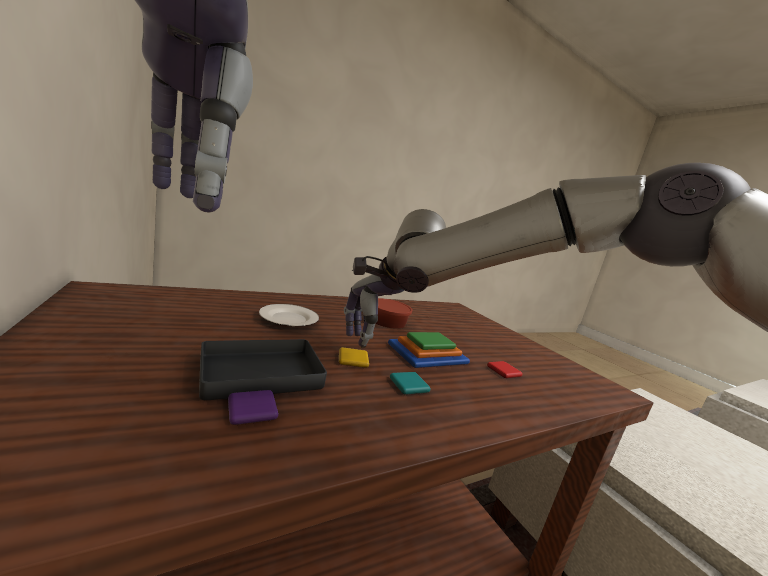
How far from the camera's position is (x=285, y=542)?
2.742 ft

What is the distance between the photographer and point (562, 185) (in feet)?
1.11

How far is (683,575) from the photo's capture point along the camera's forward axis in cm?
76.2

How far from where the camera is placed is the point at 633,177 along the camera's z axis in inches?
12.19

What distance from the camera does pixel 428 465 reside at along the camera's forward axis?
41.7cm

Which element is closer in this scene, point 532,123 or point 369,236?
point 369,236

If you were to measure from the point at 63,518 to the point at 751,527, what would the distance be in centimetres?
139.3

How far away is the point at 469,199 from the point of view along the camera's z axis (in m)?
3.03

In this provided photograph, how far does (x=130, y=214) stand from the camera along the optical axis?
50.48 inches

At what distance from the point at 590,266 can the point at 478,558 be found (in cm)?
439.7

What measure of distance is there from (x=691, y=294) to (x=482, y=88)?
130.77 inches

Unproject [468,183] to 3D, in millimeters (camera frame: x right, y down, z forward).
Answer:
(787, -973, 2969)

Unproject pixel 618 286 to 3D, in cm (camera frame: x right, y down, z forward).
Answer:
(313.7, -2.0, 426.5)

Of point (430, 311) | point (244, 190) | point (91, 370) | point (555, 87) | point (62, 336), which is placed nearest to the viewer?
point (91, 370)

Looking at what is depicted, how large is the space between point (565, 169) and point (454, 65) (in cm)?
180.1

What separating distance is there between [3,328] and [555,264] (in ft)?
14.48

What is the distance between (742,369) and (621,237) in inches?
180.56

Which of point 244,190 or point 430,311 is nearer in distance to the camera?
point 430,311

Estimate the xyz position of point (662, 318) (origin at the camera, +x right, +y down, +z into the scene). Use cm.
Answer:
(335.5, 36.7, 384.1)

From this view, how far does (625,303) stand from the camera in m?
4.18

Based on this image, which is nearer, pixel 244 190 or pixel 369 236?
pixel 244 190

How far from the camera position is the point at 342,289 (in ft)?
8.82

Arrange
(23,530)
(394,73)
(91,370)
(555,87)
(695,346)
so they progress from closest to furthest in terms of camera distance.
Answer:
(23,530)
(91,370)
(394,73)
(555,87)
(695,346)
